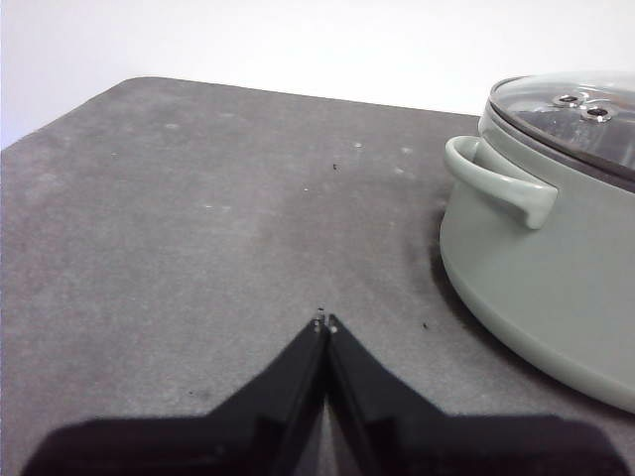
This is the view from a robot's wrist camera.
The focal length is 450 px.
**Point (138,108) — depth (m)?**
Around 0.609 metres

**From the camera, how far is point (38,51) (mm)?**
Around 702 millimetres

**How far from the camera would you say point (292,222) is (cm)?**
Around 39.9 centimetres

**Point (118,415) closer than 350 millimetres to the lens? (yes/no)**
Yes

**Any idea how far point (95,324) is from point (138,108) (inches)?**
Around 16.6 inches

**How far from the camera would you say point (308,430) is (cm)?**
Around 9.9 centimetres

